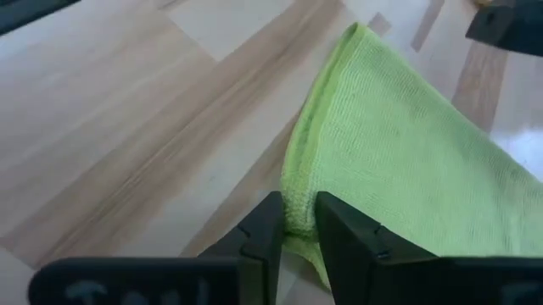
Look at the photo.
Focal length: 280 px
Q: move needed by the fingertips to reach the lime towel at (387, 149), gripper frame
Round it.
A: 6 cm to the right, 0 cm up, 5 cm forward
